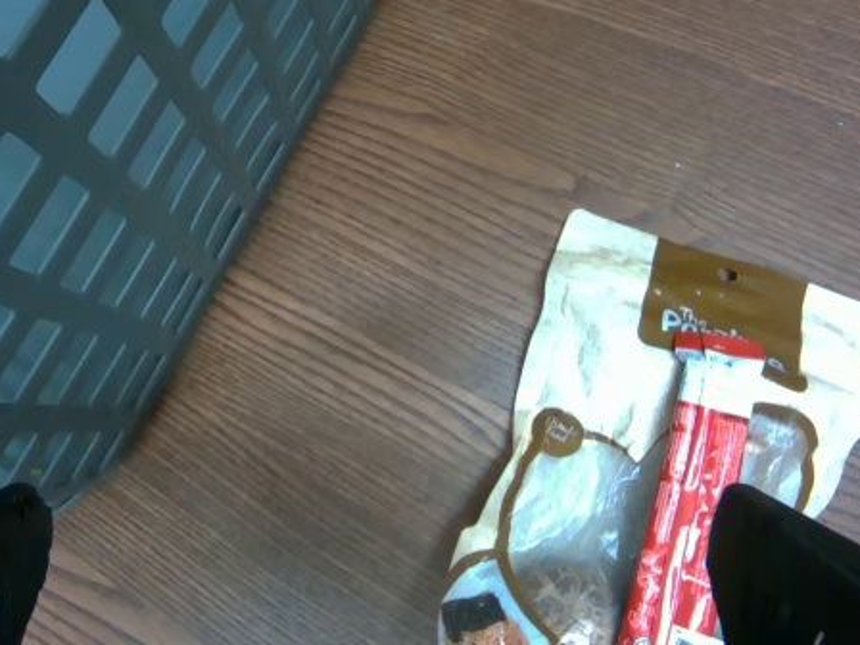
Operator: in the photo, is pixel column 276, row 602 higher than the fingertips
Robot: No.
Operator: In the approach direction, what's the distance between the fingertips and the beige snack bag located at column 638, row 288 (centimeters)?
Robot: Estimated 19.6 cm.
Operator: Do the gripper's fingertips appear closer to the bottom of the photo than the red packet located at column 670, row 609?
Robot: No.
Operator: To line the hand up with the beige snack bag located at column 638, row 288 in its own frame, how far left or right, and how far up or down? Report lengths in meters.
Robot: You'd move 0.127 m to the right and 0.051 m down.
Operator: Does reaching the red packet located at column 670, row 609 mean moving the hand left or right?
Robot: Right, that's it.
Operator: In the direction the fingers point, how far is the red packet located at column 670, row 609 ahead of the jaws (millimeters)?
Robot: Around 88 mm to go.
